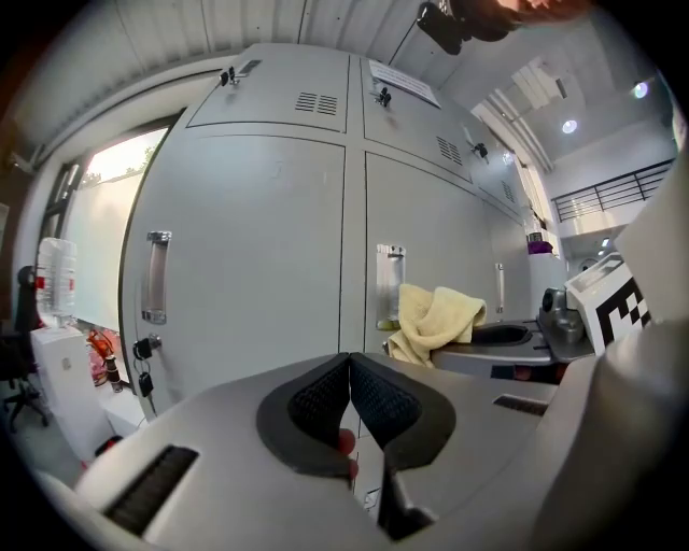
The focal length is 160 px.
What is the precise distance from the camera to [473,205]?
26.8 cm

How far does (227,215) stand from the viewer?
15.3 cm

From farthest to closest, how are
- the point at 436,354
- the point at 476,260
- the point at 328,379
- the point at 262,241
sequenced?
the point at 476,260 > the point at 262,241 > the point at 436,354 > the point at 328,379

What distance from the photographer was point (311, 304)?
17.2 centimetres

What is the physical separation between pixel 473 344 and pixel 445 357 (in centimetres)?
2.7

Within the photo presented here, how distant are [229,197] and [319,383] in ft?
0.673

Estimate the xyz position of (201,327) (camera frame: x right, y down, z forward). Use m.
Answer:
(-0.156, 0.058, 0.138)

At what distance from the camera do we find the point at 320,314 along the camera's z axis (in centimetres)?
17.4

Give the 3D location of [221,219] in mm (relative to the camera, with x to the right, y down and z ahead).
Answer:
(-139, -62, 151)

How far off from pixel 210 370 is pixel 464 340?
264 millimetres

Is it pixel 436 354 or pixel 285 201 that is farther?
pixel 285 201

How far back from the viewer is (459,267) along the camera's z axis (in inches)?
9.33

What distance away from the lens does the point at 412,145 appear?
238 mm

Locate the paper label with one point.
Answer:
[404, 83]

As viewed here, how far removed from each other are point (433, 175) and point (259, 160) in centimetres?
27.6

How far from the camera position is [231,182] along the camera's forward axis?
15.6 centimetres

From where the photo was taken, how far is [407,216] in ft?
0.707

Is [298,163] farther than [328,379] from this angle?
Yes
